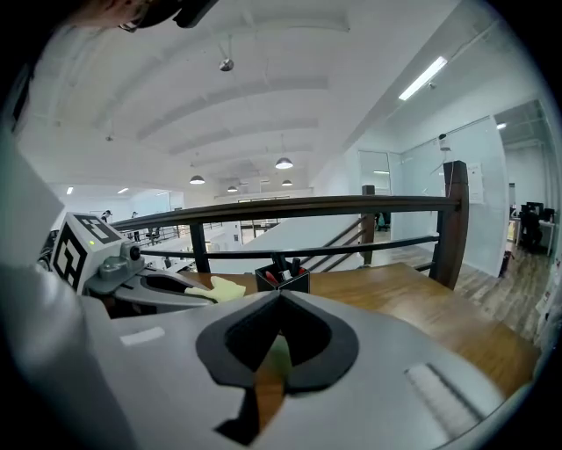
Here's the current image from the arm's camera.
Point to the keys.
I can't see the keys here.
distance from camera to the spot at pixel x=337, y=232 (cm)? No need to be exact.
It's about 213 centimetres away.
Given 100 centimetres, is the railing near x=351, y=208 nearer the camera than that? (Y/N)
Y
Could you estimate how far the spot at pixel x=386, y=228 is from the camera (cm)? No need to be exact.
Roughly 434 centimetres from the viewpoint.
